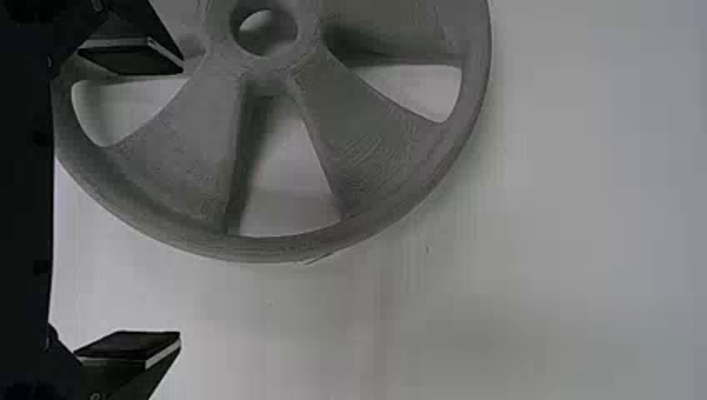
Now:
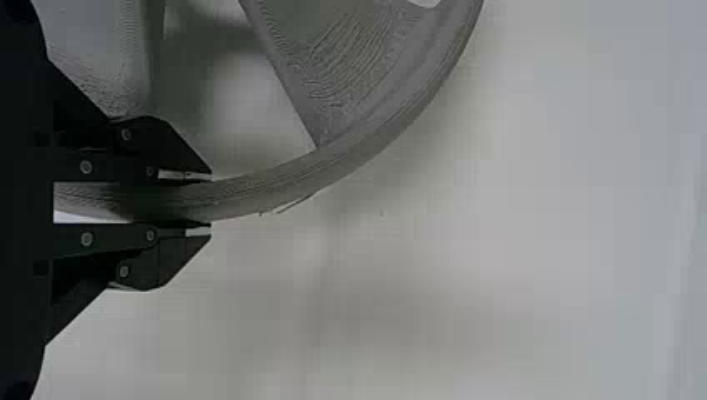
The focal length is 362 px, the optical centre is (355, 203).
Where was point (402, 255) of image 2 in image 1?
[450, 285]
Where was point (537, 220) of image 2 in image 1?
[577, 239]
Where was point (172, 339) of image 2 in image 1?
[265, 371]
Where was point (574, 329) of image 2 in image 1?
[633, 341]
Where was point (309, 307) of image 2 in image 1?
[373, 337]
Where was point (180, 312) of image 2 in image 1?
[270, 349]
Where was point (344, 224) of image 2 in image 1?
[395, 262]
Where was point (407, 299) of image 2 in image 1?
[460, 323]
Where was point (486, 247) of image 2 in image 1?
[529, 269]
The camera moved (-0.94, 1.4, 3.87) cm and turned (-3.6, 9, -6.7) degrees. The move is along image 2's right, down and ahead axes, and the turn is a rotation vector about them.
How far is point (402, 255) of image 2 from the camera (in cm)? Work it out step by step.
In image 1: (450, 285)
Lens distortion: small
Corrected for the turn = (450, 285) rotated by (3.6, -9, 6.7) degrees = (382, 266)
Parallax in x = 382 - 402 = -20 px
Pixels from centre = 382 - 355 = 27 px
Depth = (focal length × move right - pixels from centre × move ahead) / parallax = (362 × (-0.94) - 27 × 3.87) / (-20) = (-340.28 - 104.49) / (-20) = -444.77 / (-20) = 22.2 cm
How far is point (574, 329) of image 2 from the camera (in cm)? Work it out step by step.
In image 1: (633, 341)
Lens distortion: small
Corrected for the turn = (633, 341) rotated by (3.6, -9, 6.7) degrees = (533, 329)
Parallax in x = 533 - 574 = -41 px
Pixels from centre = 533 - 355 = 178 px
Depth = (focal length × move right - pixels from centre × move ahead) / parallax = (362 × (-0.94) - 178 × 3.87) / (-41) = (-340.28 - 688.86) / (-41) = -1029.14 / (-41) = 25.1 cm
